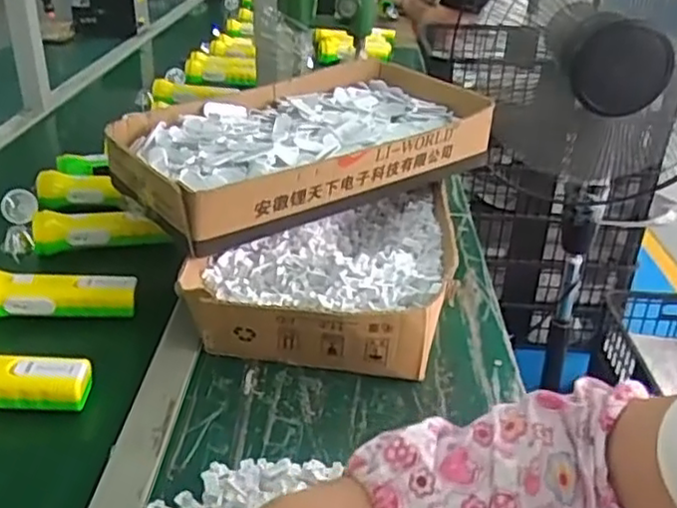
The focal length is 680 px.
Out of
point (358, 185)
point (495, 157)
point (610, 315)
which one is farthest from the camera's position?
point (610, 315)

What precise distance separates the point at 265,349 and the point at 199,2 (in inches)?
83.39

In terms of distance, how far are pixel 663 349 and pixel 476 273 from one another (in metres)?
1.08

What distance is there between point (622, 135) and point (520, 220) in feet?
1.01

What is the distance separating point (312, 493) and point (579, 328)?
1604 mm

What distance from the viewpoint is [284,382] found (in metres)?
0.61

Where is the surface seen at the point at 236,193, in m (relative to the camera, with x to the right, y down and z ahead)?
(-0.094, -0.056, 0.620)

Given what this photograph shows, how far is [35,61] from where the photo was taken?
118.9 centimetres

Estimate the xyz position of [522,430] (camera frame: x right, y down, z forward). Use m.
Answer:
(0.112, 0.107, 0.420)

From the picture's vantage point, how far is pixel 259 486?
48.1cm

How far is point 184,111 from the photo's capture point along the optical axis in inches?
30.74

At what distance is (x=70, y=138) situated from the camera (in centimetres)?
182.0

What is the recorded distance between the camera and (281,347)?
611mm

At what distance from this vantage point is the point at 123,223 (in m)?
0.79

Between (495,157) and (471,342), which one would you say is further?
(495,157)

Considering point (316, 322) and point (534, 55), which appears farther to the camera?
point (534, 55)

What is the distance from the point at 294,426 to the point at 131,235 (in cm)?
35.6

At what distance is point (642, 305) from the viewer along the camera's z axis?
5.503 ft

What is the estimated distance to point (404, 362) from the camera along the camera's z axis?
60.6 centimetres

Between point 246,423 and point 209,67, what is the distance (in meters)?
0.99

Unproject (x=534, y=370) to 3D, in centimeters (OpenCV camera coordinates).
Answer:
(53.8, 32.0, 189.9)

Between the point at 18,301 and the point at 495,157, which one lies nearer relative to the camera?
the point at 18,301

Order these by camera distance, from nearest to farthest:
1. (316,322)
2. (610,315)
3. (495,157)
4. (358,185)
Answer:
(316,322) → (358,185) → (495,157) → (610,315)
